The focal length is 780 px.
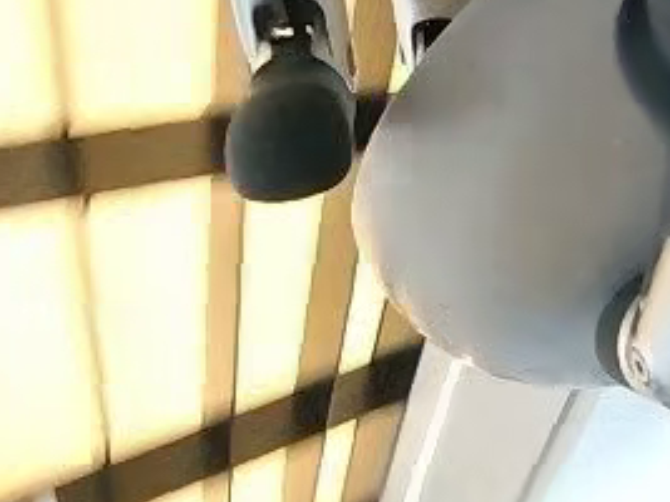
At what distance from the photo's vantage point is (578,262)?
0.106 meters

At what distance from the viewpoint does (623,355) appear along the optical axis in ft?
0.362

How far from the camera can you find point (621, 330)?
10.8 cm

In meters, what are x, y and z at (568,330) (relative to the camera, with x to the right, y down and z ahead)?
(0.035, 0.012, 0.116)

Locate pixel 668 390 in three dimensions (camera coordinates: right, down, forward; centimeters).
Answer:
(4.6, 2.0, 10.2)

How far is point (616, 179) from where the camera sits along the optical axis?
94 millimetres

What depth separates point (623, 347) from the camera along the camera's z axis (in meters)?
0.109

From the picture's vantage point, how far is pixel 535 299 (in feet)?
0.373

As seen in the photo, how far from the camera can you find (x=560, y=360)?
12.4 centimetres

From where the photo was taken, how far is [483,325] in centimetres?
12.3

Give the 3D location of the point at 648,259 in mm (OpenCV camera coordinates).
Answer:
(43, 1, 101)

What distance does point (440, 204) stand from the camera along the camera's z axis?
115 mm
